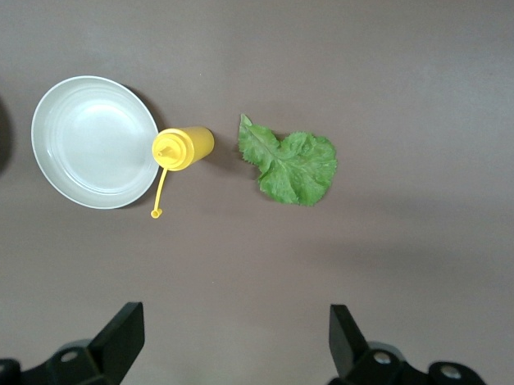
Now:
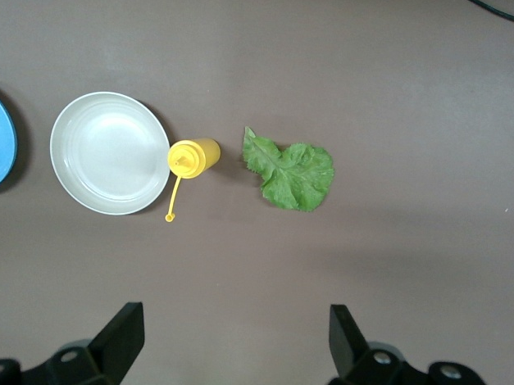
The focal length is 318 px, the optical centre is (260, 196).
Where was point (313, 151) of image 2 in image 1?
[315, 141]
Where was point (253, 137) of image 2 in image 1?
[250, 125]
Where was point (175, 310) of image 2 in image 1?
[169, 309]
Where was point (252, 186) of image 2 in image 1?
[249, 178]
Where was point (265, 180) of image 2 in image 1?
[262, 172]
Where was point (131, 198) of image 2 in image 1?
[120, 191]
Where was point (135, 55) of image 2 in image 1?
[121, 35]
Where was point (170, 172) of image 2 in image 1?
[158, 163]
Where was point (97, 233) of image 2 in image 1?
[85, 227]
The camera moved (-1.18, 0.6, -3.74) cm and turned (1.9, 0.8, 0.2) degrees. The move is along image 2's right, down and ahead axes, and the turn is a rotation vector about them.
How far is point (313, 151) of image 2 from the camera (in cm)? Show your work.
In image 1: (315, 141)
Lens distortion: small
With the camera's turn undone = (315, 141) rotated by (-1.9, -0.8, -0.2) degrees = (310, 152)
Shift in x = 310 - 313 = -3 px, too small to triangulate
Estimated depth ~ 51.4 cm
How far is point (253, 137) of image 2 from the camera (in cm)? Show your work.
In image 1: (250, 125)
Lens distortion: small
With the camera's turn undone = (250, 125) rotated by (-1.9, -0.8, -0.2) degrees = (245, 136)
Shift in x = 245 - 253 = -8 px, too small to triangulate
Estimated depth ~ 51.4 cm
